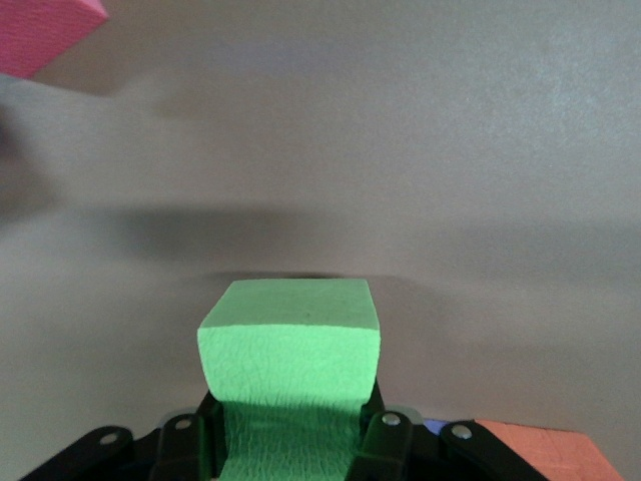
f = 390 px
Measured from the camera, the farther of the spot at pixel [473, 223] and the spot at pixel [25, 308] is the spot at pixel [25, 308].
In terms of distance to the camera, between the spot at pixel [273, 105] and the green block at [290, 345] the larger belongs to the spot at pixel [273, 105].
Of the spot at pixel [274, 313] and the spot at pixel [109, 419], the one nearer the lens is the spot at pixel [274, 313].
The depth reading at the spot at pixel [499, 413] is 8.7 inches.
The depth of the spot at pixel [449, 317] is 8.4 inches.
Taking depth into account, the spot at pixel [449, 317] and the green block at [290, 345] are 4.7 inches apart.
